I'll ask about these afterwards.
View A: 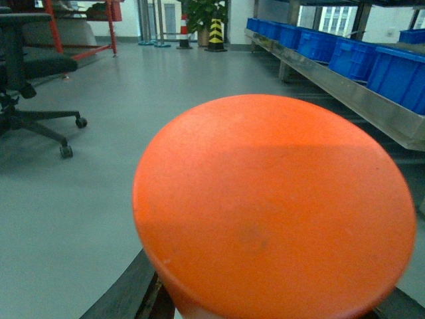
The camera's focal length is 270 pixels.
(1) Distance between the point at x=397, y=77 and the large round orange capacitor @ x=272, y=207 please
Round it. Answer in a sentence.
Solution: The large round orange capacitor @ x=272, y=207 lies at a distance from the point at x=397, y=77 of about 109 centimetres.
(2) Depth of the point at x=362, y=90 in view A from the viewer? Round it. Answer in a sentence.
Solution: As far as I can tell, the point at x=362, y=90 in view A is 107 centimetres from the camera.
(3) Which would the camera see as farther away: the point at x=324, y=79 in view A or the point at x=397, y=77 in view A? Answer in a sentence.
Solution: Between the point at x=324, y=79 in view A and the point at x=397, y=77 in view A, the greater distance from the camera belongs to the point at x=324, y=79 in view A.
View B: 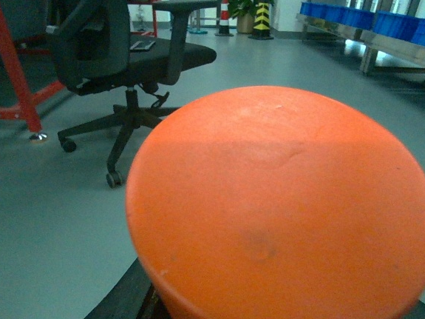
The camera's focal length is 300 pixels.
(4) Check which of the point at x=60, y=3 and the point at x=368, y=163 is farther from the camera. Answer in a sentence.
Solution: Between the point at x=60, y=3 and the point at x=368, y=163, the one lying at greater depth is the point at x=60, y=3.
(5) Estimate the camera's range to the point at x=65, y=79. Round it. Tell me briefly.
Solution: The camera depth at the point at x=65, y=79 is 103 centimetres.
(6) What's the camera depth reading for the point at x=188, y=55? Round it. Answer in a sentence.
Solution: The point at x=188, y=55 lies at roughly 114 centimetres from the camera.
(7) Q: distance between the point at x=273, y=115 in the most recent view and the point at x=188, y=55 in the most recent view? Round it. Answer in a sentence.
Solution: The point at x=273, y=115 in the most recent view and the point at x=188, y=55 in the most recent view sit about 114 centimetres from each other.
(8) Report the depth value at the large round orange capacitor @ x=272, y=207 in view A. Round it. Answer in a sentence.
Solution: Along the camera's viewing axis, the large round orange capacitor @ x=272, y=207 in view A is 7 centimetres out.
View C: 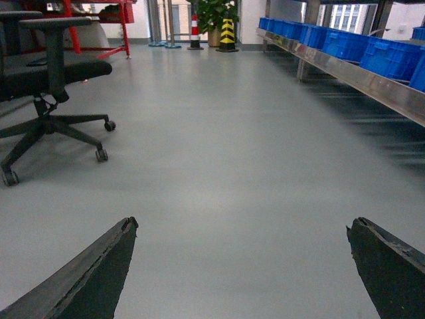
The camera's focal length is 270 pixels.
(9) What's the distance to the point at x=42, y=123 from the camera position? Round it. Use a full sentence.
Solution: The distance from the camera to the point at x=42, y=123 comes out to 126 centimetres.
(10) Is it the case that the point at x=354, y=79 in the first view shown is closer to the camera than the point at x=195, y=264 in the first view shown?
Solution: No.
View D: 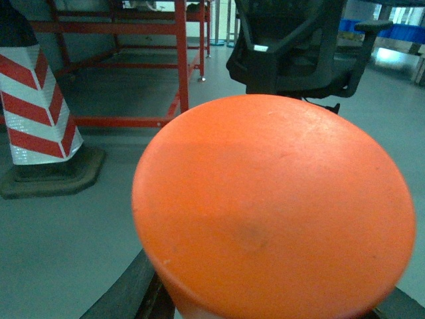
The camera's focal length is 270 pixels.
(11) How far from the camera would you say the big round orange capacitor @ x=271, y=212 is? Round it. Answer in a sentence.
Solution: The big round orange capacitor @ x=271, y=212 sits 6 centimetres from the camera.
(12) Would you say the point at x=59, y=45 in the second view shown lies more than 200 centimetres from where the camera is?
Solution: No.
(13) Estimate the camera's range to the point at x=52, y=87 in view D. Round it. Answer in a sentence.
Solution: The depth of the point at x=52, y=87 in view D is 101 centimetres.
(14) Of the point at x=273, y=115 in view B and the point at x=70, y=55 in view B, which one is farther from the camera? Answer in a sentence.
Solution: As for the point at x=70, y=55 in view B and the point at x=273, y=115 in view B, the farther away is the point at x=70, y=55 in view B.
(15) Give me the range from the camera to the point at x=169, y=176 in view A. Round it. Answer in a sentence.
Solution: As far as I can tell, the point at x=169, y=176 in view A is 8 centimetres from the camera.
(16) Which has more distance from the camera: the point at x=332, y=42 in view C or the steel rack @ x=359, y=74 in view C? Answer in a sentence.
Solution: Out of the steel rack @ x=359, y=74 in view C and the point at x=332, y=42 in view C, the one further from the camera is the point at x=332, y=42 in view C.
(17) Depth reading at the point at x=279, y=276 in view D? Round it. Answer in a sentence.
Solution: As far as I can tell, the point at x=279, y=276 in view D is 6 centimetres from the camera.
